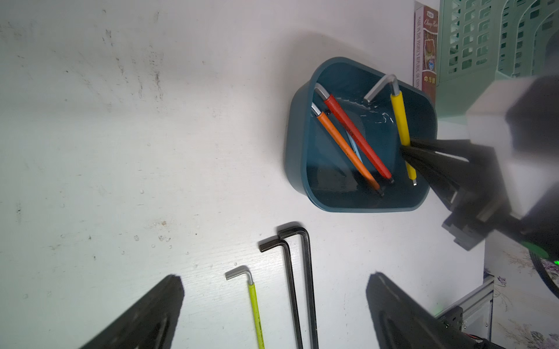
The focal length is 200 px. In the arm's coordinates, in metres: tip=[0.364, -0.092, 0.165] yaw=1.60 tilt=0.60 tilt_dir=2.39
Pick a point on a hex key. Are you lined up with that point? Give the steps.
Hex key: pixel (276, 242)
Where the gripper would land if it went straight down: (220, 210)
Error right in the picture: about 0.074 m
Error up in the picture: about -0.050 m
Picture right, in the arm's axes = (cos(yaw), sin(yaw)) = (cos(1.60), sin(1.60)) = (-0.029, 1.000)
Picture up, in the arm's axes = (-sin(yaw), cos(yaw)) = (-1.000, -0.029)
Move = error right * picture right + error up * picture up = 0.074 * (-0.029, 1.000) + (-0.050) * (-1.000, -0.029) = (0.048, 0.075) m
Target = tip + move = (0.364, -0.092) + (0.048, 0.075) = (0.412, -0.017) m
Distance to move = sqrt(0.048^2 + 0.075^2) = 0.089 m
Lined up (within 0.02 m)? 0.089 >= 0.02, so no
